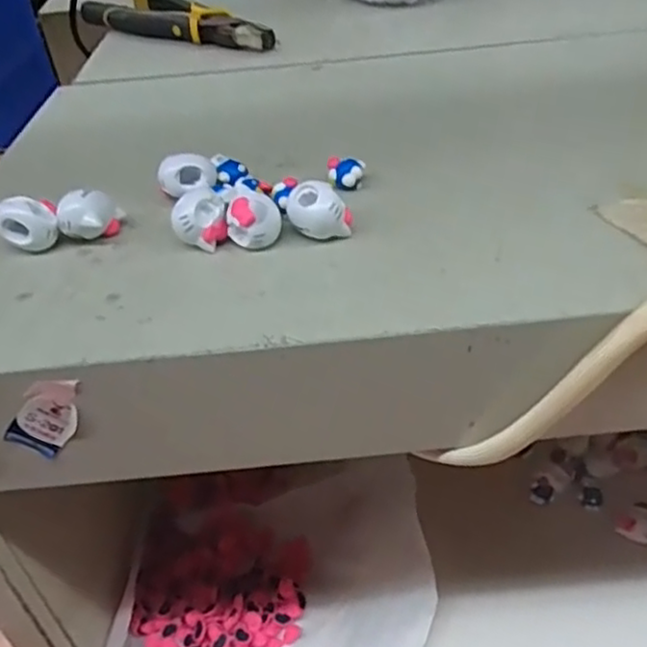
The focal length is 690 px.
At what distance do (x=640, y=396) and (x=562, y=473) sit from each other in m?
0.25

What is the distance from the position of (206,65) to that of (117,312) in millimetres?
301

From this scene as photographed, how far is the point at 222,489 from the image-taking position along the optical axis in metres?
0.51

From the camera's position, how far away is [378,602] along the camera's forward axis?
41.9cm

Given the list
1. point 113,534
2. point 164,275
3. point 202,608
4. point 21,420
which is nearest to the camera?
point 21,420

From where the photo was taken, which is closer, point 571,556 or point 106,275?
point 106,275

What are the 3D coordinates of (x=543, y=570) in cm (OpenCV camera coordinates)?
(14.2, 15.9, 44.2)

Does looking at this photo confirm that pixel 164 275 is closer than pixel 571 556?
Yes

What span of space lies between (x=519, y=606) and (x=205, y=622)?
19.1cm

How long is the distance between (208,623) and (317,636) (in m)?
0.07

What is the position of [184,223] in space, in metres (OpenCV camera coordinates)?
(-0.055, -0.040, 0.275)

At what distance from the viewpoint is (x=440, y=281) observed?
0.828 feet

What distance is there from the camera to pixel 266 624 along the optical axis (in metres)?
0.42

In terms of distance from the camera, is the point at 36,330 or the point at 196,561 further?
the point at 196,561

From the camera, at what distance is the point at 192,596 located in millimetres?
436

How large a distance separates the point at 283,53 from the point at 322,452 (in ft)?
1.16

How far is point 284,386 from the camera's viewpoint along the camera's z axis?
0.798 feet

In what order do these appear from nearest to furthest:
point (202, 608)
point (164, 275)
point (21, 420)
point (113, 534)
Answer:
1. point (21, 420)
2. point (164, 275)
3. point (202, 608)
4. point (113, 534)

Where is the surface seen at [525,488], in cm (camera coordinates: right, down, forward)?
(14.3, 11.7, 48.6)

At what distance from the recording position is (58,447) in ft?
0.85

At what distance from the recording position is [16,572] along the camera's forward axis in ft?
1.05

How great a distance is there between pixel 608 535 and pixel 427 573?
0.13 meters

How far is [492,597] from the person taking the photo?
16.61 inches
